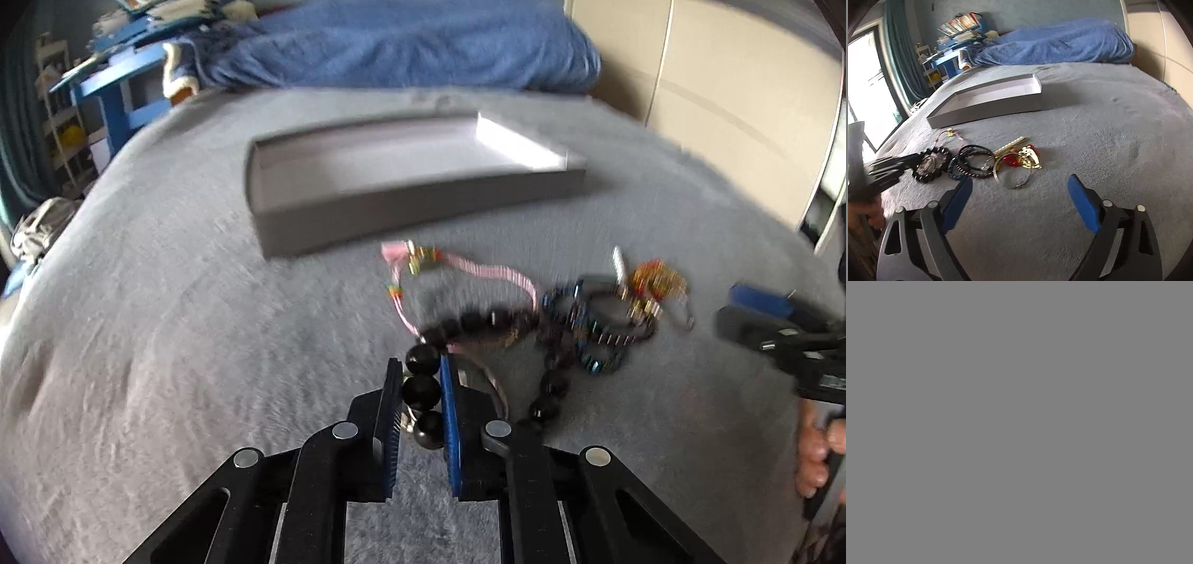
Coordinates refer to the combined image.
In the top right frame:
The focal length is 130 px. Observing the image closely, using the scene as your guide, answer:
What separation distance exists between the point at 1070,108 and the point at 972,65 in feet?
3.267

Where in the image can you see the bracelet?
[932, 166]

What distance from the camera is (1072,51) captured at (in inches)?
26.75

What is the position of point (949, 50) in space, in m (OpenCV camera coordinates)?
(-0.829, -1.093, 1.147)

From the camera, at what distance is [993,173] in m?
0.164

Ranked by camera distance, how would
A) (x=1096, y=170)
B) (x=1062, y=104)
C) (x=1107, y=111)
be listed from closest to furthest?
(x=1096, y=170) < (x=1107, y=111) < (x=1062, y=104)

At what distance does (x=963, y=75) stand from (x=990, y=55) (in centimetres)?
29.8

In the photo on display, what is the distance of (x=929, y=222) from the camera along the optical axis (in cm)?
4.9

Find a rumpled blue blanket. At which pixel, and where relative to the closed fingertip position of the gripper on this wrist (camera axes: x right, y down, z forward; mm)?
(1052, 47), offset (231, -676, 589)

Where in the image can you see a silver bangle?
(1013, 175)

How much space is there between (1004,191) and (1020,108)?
17.0 cm

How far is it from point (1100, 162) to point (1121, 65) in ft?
2.842

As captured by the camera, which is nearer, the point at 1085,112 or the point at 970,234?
the point at 970,234

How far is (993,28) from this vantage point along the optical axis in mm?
1258

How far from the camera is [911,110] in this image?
1342 mm

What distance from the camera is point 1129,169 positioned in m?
0.121

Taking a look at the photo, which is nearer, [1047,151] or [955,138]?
[1047,151]

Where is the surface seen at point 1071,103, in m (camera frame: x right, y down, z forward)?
(0.114, -0.081, 0.262)

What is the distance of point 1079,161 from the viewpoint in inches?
5.99

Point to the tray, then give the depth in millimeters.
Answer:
[986, 103], 252 millimeters

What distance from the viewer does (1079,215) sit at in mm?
103
